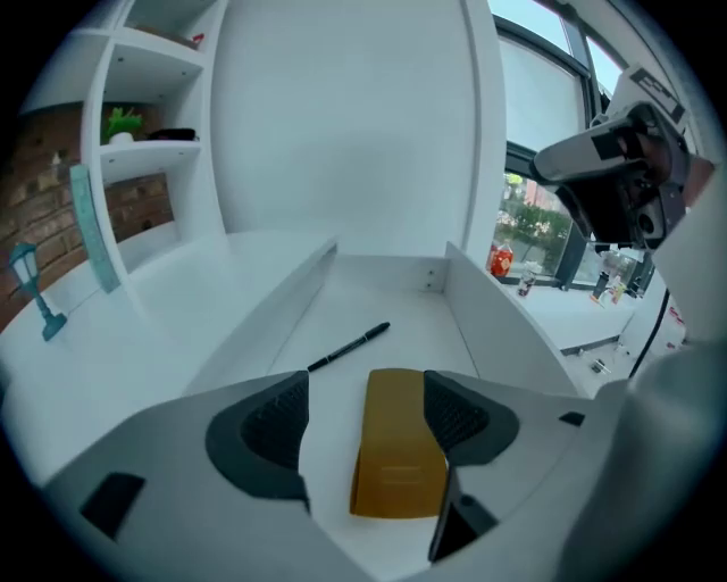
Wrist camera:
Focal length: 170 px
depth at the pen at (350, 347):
24 cm.
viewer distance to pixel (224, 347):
9 cm.
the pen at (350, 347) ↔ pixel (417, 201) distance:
46 cm.
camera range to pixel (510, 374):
13 cm.
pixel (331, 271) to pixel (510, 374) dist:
36 cm.
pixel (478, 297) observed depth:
22 cm.
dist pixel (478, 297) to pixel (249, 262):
32 cm.
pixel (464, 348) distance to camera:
24 cm.
